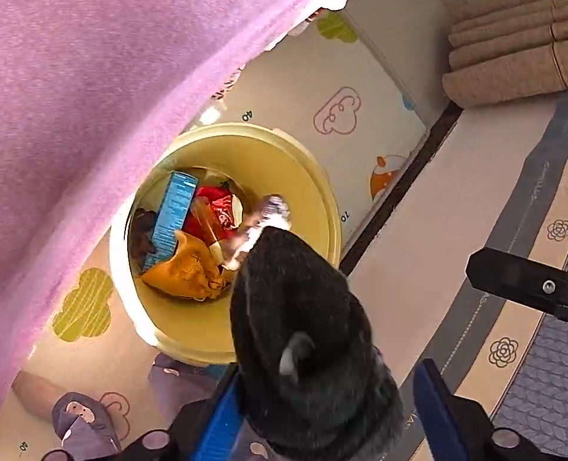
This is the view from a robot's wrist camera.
### closest to cam between the spot at 519,12 and the spot at 279,315?
(a) the spot at 279,315
(b) the spot at 519,12
(a) the spot at 279,315

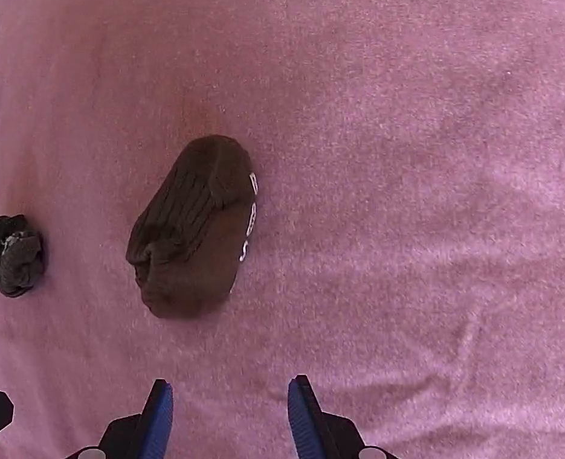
### closest to cam between the spot at 190,88 and the spot at 310,208?
(a) the spot at 190,88
(b) the spot at 310,208
(b) the spot at 310,208

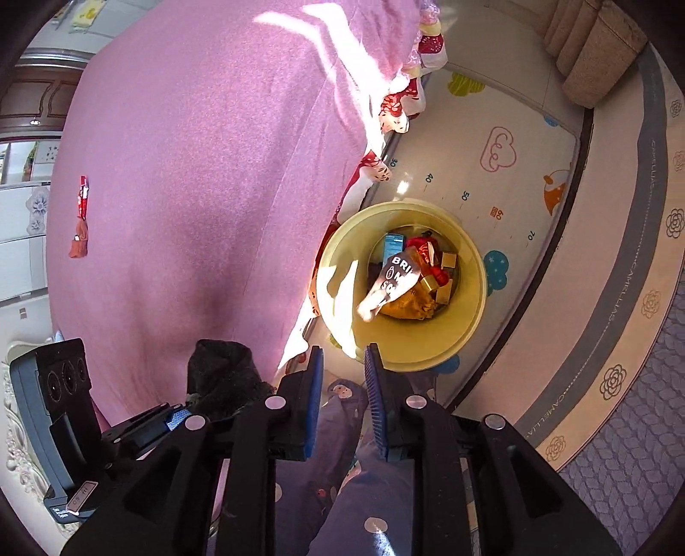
### closest to cam between the spot at 334,388 and the spot at 355,270?
(a) the spot at 355,270
(b) the spot at 334,388
(a) the spot at 355,270

